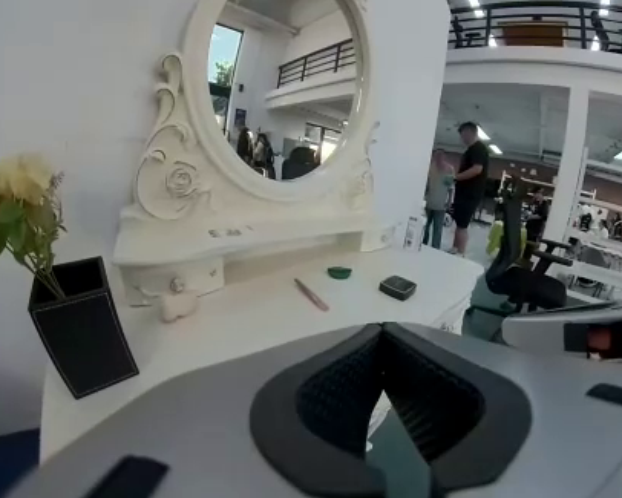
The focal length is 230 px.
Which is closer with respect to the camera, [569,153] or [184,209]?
[184,209]

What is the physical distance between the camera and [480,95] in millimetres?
2397

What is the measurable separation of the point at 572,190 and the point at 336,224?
2711 millimetres

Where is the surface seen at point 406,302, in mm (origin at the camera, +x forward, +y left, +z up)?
(447, -191, -116)

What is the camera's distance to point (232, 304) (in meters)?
0.414

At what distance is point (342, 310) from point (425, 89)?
1.064 metres

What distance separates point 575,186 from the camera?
51.96 inches

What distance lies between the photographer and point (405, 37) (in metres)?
0.617

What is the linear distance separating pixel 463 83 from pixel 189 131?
134.65 inches

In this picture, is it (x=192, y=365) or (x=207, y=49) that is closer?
(x=192, y=365)

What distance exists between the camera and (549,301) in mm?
947

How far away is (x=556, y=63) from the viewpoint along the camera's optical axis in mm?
1066

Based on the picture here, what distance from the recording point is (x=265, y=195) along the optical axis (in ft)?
1.787

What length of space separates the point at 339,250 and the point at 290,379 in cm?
62.3

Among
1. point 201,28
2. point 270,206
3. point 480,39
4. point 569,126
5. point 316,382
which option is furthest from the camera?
point 480,39

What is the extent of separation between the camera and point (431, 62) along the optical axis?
801 mm

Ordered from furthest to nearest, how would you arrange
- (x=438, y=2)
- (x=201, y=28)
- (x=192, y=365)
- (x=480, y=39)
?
(x=480, y=39) > (x=438, y=2) > (x=201, y=28) > (x=192, y=365)

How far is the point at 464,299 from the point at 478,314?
5.226 feet

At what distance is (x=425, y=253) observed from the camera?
0.715 metres

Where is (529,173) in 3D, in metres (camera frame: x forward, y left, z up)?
(3.403, -4.679, 1.546)

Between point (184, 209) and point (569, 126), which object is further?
point (569, 126)

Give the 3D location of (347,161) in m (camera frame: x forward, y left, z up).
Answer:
(0.658, -0.101, 0.262)

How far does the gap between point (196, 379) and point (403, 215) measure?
1087 mm
